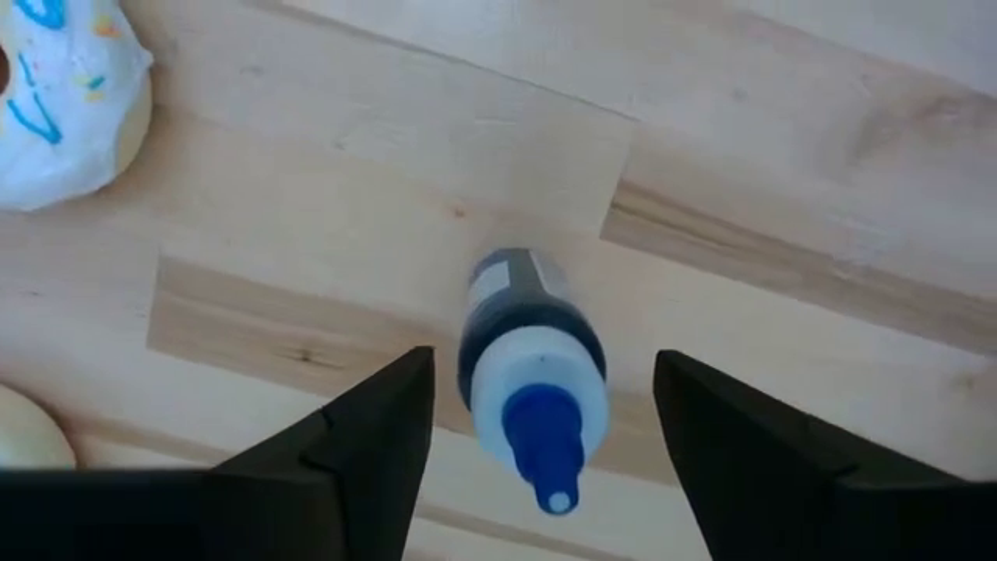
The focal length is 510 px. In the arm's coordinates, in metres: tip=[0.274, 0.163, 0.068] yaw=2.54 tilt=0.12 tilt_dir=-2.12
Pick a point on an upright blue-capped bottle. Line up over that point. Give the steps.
Upright blue-capped bottle: pixel (528, 366)
Going straight down, the gripper lands at: (548, 369)
Gap right in the image: about -0.005 m
Gap up in the image: about 0.005 m
Image right, in the arm's axes = (cos(yaw), sin(yaw)) = (cos(2.54), sin(2.54)) = (-0.824, 0.566)
Image up, in the arm's axes = (-sin(yaw), cos(yaw)) = (-0.566, -0.824)
Move = gap right * image right + gap up * image up = -0.005 * (-0.824, 0.566) + 0.005 * (-0.566, -0.824) = (0.001, -0.007) m
Goal = tip + move = (0.274, 0.163) + (0.001, -0.007) = (0.275, 0.156) m
Distance to move = sqrt(0.001^2 + (-0.007)^2) = 0.007 m
Lined up before moving (within 0.02 m)? 0.007 < 0.02, so yes
